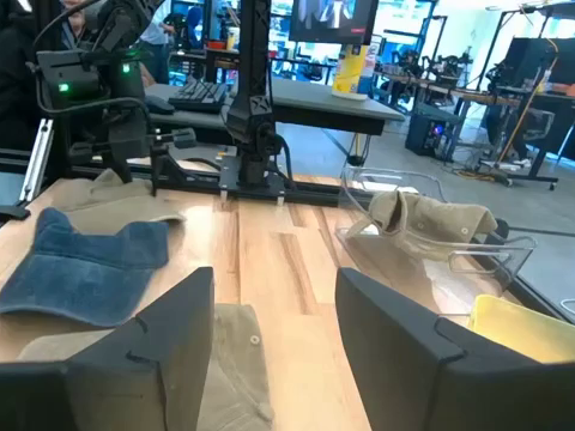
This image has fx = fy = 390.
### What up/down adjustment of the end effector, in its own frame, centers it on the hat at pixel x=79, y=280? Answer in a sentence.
In the gripper frame, the vertical correction needed to align with the hat at pixel x=79, y=280 is 14.9cm down.

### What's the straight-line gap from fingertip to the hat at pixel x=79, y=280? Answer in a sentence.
The separation between the fingertips and the hat at pixel x=79, y=280 measures 35.2cm.

